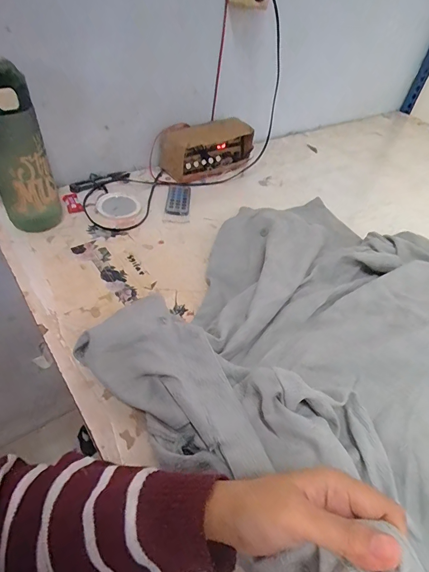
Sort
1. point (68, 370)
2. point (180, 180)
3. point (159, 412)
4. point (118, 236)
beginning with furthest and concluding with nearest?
point (180, 180) → point (118, 236) → point (68, 370) → point (159, 412)

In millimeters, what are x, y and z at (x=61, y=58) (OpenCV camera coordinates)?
(-179, -267, 401)

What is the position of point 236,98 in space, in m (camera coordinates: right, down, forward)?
(0.045, -0.388, 0.708)

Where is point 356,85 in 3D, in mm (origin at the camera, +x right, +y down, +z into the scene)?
(390, -551, 941)

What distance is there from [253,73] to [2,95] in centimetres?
47.9

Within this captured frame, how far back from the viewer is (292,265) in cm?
45.6

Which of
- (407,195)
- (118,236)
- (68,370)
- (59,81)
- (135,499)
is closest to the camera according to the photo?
(135,499)

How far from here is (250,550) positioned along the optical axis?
0.211 metres

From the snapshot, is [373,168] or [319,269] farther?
[373,168]

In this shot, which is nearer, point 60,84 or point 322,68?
point 60,84

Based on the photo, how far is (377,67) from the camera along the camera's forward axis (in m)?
0.930

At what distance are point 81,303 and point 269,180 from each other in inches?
18.16

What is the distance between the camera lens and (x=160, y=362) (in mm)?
352

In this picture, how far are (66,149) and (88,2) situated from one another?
0.304 metres

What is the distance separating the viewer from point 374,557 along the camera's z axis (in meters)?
0.172

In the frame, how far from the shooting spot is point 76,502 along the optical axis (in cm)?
26.1

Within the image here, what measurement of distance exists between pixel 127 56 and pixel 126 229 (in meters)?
0.257

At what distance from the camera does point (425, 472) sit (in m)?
0.316

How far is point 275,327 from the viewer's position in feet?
1.333

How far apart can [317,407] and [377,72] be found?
3.333 feet

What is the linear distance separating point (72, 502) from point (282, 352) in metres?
0.232

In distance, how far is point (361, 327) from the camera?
0.375 metres

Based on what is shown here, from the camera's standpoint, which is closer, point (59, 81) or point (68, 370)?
point (68, 370)
